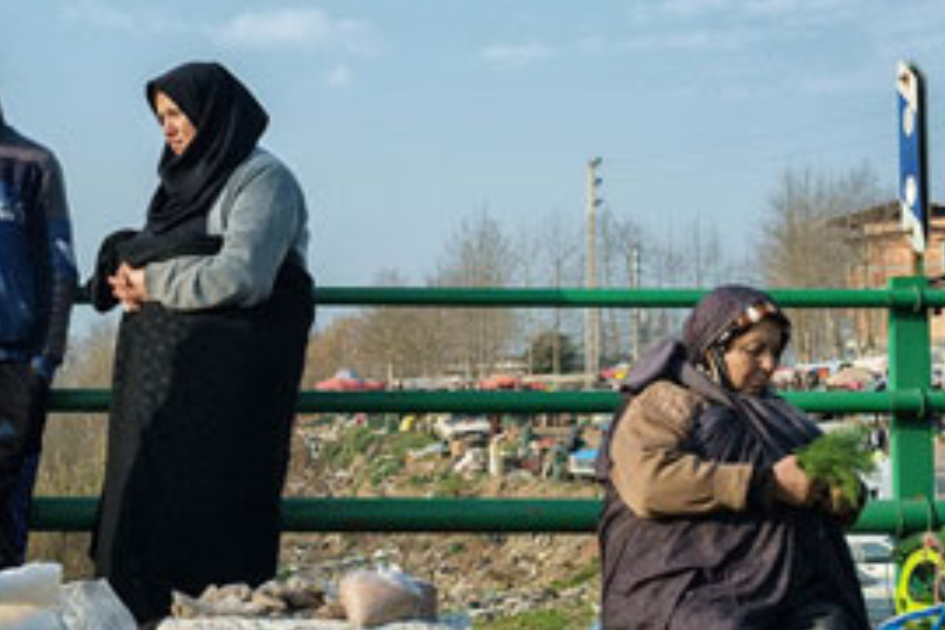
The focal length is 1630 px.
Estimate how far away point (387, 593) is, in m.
4.520
